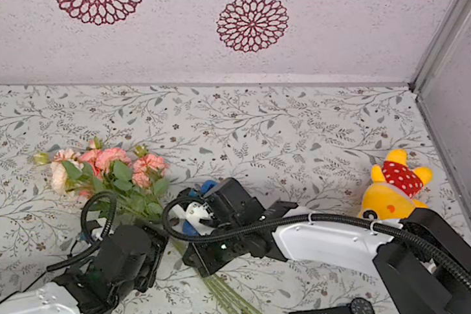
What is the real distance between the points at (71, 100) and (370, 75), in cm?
78.1
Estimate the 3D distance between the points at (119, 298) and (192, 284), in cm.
24.3
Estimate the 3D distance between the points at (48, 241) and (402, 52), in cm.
95.1
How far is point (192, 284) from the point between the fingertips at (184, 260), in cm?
4.8
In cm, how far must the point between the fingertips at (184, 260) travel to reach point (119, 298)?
23.0
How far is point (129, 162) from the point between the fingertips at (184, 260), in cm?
25.0
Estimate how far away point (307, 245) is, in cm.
62.8
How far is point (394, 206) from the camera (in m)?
0.93
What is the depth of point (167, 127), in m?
1.16
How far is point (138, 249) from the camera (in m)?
0.67
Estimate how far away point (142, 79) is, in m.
1.27
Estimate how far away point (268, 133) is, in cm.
114.8
